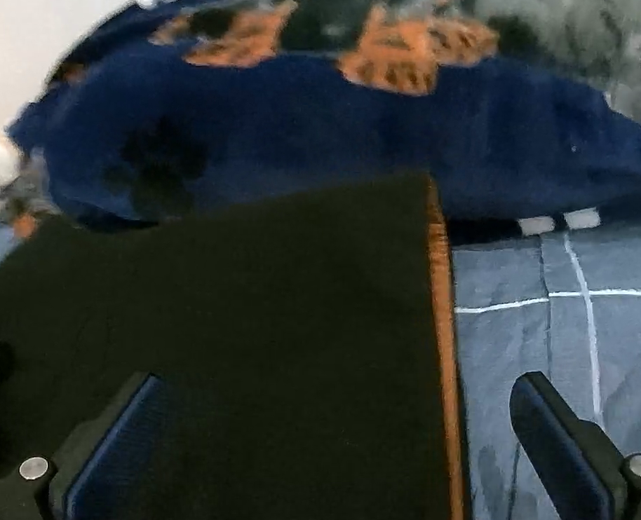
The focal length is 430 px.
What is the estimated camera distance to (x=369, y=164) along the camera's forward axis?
0.688 feet

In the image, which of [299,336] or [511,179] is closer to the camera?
[299,336]

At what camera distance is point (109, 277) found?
0.208m

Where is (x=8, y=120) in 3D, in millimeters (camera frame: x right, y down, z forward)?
(-458, -200, 488)

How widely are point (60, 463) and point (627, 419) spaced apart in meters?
0.179

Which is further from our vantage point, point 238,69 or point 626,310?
point 238,69

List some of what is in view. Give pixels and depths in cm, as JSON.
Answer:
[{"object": "pants", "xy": [237, 338], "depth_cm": 15.7}]

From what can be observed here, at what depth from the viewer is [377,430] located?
0.119 m

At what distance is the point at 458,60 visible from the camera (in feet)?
0.613

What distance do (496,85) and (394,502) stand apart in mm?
181

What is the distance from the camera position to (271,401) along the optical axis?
0.446 feet

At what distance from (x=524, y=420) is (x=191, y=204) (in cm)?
21.1

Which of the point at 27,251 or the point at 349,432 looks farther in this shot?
the point at 27,251

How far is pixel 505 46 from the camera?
0.589ft

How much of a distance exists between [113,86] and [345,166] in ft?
0.593

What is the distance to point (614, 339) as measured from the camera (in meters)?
0.152

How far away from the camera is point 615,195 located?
189 mm

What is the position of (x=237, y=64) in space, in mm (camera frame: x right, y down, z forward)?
(-48, -110, 225)
